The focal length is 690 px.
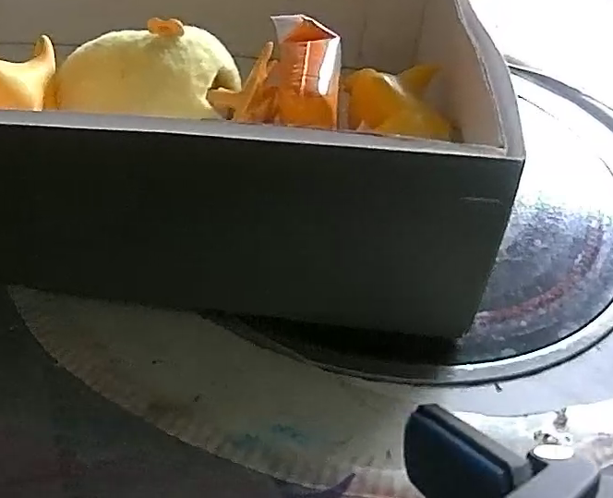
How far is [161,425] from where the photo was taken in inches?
7.38

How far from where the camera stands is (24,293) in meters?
0.221

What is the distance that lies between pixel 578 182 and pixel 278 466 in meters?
0.208

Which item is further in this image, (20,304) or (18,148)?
(20,304)

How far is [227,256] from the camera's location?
0.203 meters

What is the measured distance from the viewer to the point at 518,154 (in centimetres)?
18.3

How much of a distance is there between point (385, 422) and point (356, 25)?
224 mm

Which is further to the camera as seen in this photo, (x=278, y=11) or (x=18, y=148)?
(x=278, y=11)

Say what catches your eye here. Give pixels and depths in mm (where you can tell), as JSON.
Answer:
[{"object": "round glass turntable", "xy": [598, 288]}, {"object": "yellow plush chick", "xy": [146, 71], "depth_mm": 240}, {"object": "orange carton", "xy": [307, 66], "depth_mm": 247}, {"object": "dark cardboard box", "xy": [109, 214], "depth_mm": 193}]

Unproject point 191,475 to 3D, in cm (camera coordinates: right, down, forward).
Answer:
(-2.9, 6.1, 17.6)

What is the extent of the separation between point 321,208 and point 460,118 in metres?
0.093

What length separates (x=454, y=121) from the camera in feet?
0.857

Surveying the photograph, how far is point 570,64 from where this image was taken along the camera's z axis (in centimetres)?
41.1

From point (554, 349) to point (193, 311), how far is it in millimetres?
125

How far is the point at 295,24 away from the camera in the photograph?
0.270 metres

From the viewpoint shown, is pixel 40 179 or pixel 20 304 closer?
pixel 40 179

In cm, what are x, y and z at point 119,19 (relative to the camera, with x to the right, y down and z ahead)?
(-9.9, -12.5, 35.0)

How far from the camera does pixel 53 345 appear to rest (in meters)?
0.206
